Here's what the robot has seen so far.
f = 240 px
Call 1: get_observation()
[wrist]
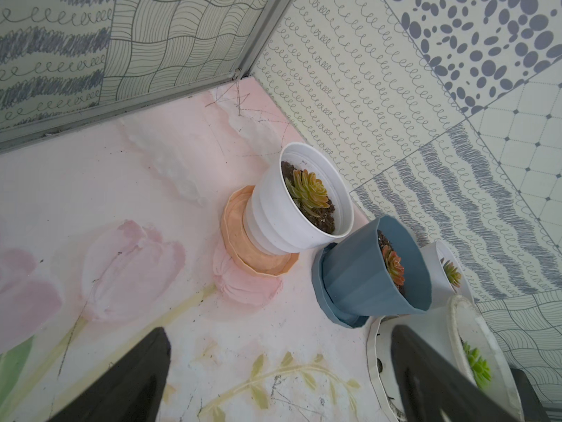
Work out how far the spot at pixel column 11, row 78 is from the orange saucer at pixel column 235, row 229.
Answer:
Close to 27.0 centimetres.
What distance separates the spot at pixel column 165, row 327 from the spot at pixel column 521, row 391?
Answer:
Close to 82.9 centimetres.
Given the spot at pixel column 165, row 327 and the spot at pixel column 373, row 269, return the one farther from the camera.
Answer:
The spot at pixel column 373, row 269 is further.
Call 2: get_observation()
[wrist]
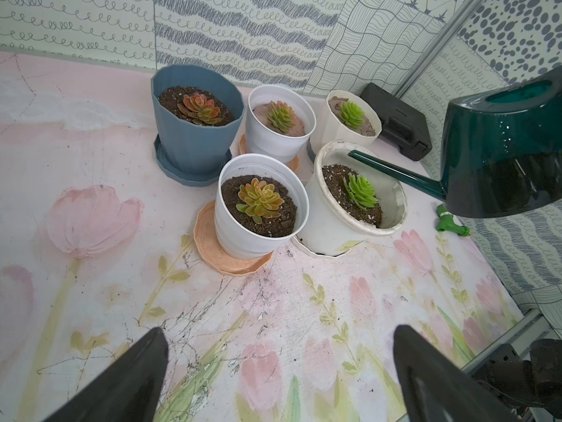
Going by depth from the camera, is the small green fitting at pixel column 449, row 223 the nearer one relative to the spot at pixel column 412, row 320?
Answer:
nope
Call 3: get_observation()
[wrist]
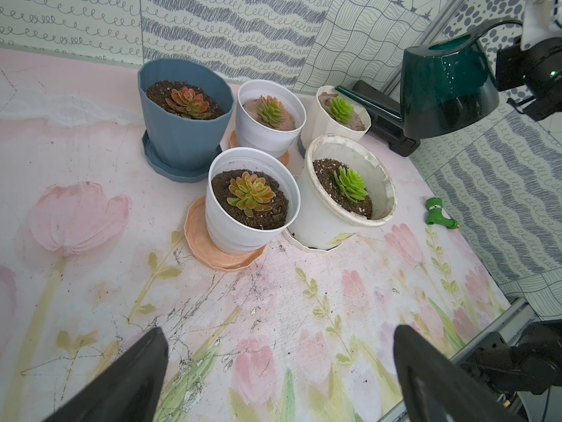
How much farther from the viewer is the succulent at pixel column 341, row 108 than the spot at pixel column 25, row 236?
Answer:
The succulent at pixel column 341, row 108 is farther by 21.9 centimetres.
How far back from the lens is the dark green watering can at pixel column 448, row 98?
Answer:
Somewhere near 43.7 centimetres.
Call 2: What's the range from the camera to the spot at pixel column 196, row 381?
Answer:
Roughly 29.3 centimetres from the viewpoint.
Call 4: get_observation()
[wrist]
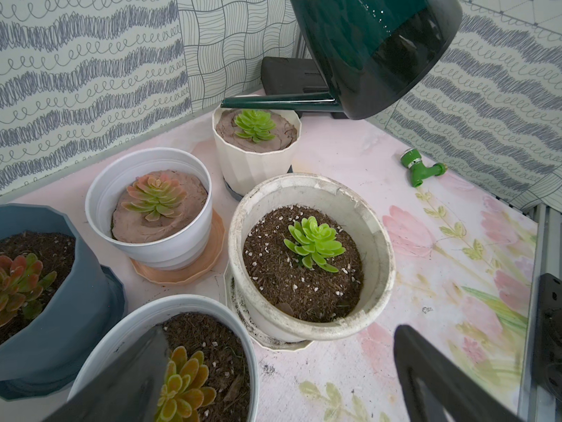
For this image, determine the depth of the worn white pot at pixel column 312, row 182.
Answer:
The depth is 28.4 centimetres.
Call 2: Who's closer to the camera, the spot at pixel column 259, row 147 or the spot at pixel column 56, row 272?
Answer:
I'd say the spot at pixel column 56, row 272.
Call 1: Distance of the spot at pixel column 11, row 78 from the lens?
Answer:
About 22.6 centimetres from the camera.
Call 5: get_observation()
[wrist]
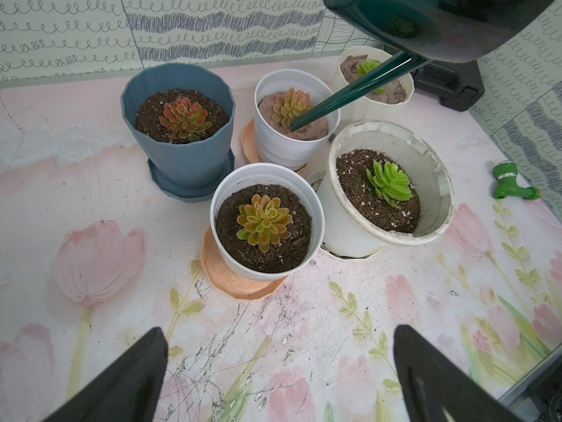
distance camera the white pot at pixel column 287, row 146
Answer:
32.6 centimetres from the camera.
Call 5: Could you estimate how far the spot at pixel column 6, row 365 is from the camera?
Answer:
Approximately 26.6 centimetres.
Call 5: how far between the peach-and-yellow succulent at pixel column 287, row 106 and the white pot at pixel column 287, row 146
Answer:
I get 5.7 centimetres.
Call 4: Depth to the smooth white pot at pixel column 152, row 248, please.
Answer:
Roughly 23.4 centimetres from the viewpoint.
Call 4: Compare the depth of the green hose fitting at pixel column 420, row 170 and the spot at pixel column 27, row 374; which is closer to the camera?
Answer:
The spot at pixel column 27, row 374 is the nearer one.
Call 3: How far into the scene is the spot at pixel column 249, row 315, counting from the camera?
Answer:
It's roughly 35.0 centimetres from the lens.
